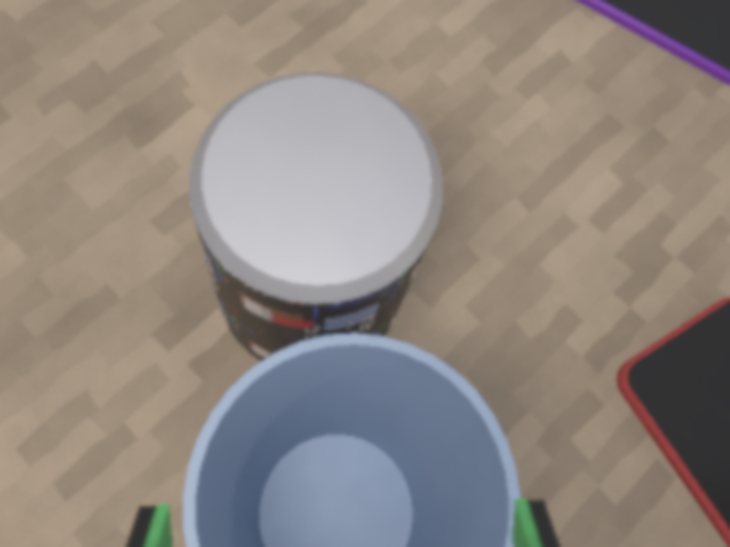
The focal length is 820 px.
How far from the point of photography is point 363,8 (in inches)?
15.17

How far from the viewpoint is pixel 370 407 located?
28.3cm

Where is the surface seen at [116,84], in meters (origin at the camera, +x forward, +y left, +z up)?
(0.362, 0.110, 0.084)

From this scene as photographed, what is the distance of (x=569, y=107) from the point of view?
14.87 inches

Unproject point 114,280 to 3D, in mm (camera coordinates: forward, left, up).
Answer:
(334, 101, -3)

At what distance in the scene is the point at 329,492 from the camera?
31.2 centimetres

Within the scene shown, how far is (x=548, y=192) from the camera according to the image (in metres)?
0.363

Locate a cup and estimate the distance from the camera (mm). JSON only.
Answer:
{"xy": [349, 508], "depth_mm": 311}

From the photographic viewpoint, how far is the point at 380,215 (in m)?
0.234

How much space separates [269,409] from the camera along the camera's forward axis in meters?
0.258

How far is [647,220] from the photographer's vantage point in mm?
363

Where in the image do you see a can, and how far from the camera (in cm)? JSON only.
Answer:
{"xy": [313, 208], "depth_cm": 23.3}
